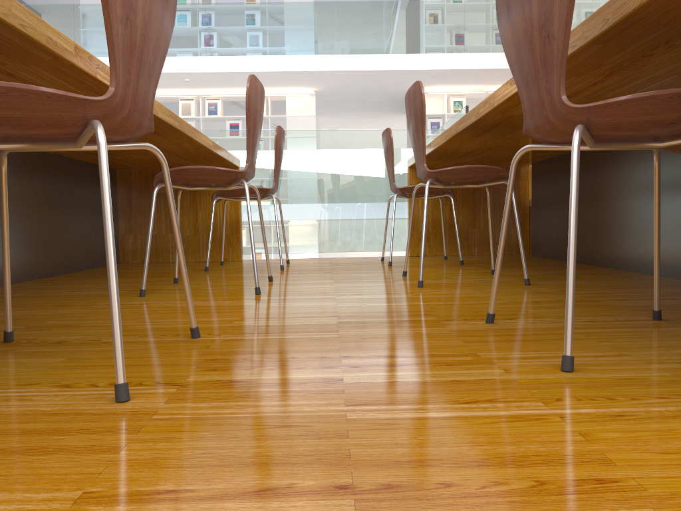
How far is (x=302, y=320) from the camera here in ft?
4.39

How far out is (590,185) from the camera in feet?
9.07

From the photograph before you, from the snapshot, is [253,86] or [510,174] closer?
[510,174]

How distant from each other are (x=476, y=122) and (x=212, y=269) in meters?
1.53

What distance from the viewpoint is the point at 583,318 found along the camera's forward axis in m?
1.30

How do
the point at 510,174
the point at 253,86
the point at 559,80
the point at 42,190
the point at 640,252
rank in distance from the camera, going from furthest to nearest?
the point at 42,190
the point at 640,252
the point at 253,86
the point at 510,174
the point at 559,80

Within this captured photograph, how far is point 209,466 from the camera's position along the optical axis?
536 mm

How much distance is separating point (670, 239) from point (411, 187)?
120 cm

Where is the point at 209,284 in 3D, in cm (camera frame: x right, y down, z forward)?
(-49, 11, 218)

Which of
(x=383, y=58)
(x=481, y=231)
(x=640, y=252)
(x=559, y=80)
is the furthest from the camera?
(x=383, y=58)

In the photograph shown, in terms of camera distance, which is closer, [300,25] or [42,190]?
[42,190]

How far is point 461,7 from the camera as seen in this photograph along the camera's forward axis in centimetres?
830

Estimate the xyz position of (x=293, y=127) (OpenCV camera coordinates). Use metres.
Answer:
(-0.75, -2.05, 9.43)

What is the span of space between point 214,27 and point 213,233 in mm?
5718

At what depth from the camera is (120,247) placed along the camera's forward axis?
3514 mm

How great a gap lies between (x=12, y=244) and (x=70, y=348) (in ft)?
4.94

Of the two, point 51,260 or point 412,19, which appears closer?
point 51,260

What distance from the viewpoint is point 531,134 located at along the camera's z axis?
113cm

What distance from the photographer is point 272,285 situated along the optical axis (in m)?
2.10

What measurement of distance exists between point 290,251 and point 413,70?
17.7ft

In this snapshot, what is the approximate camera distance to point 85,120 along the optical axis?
82 centimetres

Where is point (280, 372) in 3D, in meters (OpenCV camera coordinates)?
(-0.09, 0.17, 0.87)

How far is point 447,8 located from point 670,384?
842 centimetres
